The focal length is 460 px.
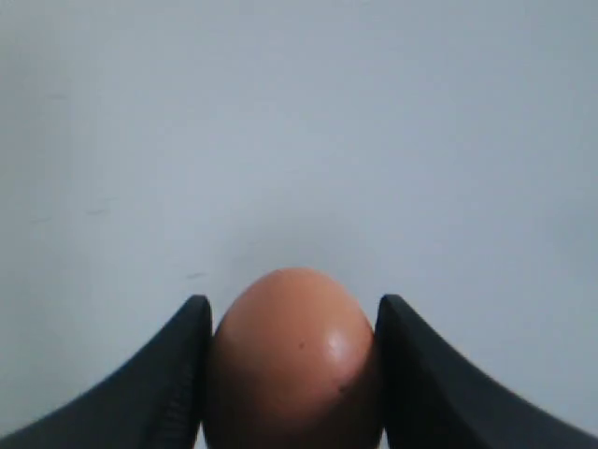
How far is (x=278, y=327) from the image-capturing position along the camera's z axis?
3.90 inches

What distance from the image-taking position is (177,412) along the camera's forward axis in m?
0.086

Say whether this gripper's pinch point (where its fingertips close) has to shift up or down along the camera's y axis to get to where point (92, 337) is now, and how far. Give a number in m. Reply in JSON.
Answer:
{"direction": "down", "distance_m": 0.058}

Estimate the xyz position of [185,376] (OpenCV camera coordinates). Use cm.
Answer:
(-2.2, 3.4, 9.1)

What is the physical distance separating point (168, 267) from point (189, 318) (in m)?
0.230

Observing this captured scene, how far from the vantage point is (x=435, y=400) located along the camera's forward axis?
0.078 meters

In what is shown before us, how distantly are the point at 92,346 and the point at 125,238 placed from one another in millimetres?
76

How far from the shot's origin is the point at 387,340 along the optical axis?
0.107 m

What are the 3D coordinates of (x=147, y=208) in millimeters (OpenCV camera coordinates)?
(-104, 2, 320)

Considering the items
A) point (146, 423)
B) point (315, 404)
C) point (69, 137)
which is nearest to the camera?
point (146, 423)

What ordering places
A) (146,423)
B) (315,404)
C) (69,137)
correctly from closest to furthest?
(146,423) < (315,404) < (69,137)

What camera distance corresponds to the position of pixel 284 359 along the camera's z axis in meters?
0.095

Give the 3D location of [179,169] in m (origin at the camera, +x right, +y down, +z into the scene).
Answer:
(-0.082, -0.025, 0.322)

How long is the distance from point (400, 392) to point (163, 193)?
0.836ft

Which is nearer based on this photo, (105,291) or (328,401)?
(328,401)

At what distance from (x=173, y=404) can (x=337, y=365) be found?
3.3 centimetres

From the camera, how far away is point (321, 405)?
0.093 metres

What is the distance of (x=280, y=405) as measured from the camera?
0.304 ft

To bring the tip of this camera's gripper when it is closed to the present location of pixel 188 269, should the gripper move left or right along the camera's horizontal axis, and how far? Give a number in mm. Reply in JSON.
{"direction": "left", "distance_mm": 75}

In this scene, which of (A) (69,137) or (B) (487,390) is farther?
(A) (69,137)

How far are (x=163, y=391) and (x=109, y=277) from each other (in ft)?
0.863

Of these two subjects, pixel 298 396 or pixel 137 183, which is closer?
pixel 298 396

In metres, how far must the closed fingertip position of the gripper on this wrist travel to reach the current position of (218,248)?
0.210

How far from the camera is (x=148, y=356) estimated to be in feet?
0.282

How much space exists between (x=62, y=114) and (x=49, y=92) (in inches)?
0.68

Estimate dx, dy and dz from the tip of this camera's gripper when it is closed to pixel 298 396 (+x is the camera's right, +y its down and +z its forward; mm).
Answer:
(1, 6, -28)

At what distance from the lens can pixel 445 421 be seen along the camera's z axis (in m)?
0.073
